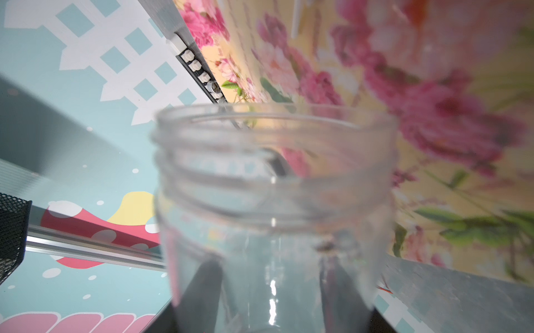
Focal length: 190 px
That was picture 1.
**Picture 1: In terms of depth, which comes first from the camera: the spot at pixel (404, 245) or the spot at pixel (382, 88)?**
spot at pixel (382, 88)

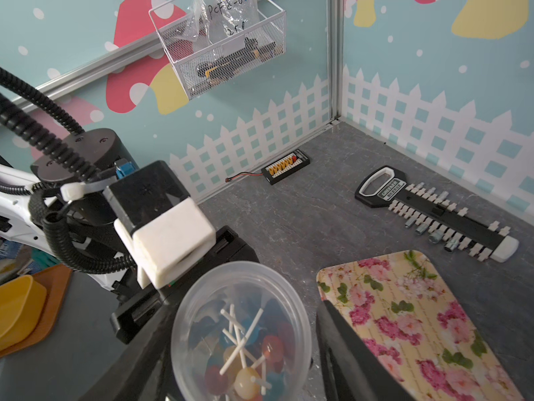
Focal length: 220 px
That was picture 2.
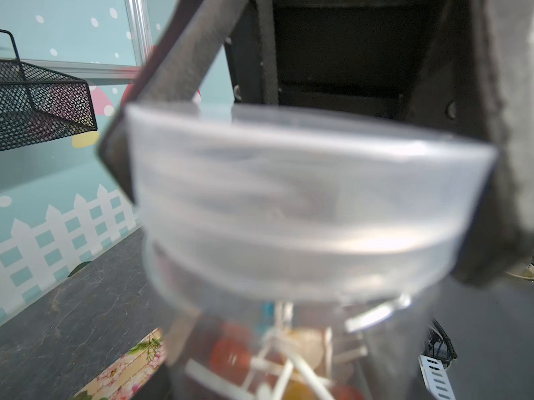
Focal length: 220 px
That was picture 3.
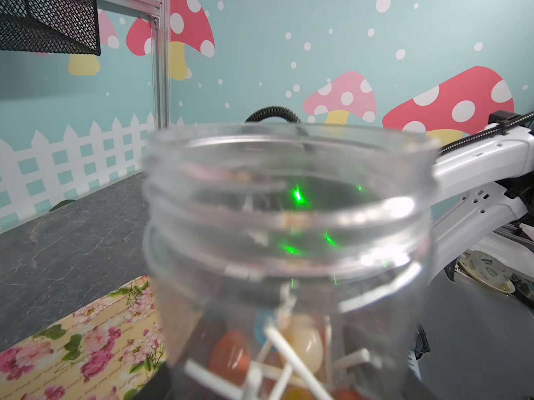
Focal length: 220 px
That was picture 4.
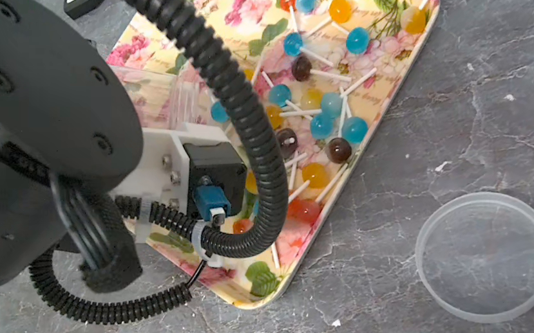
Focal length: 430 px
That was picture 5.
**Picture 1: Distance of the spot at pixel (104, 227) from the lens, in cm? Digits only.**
45.3

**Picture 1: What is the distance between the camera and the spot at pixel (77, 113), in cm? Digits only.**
32.7

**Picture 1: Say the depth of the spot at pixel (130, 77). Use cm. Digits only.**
34.8

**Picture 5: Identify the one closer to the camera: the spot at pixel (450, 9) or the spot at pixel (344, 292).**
spot at pixel (344, 292)

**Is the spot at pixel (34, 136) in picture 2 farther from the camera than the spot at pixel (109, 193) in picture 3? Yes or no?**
No.

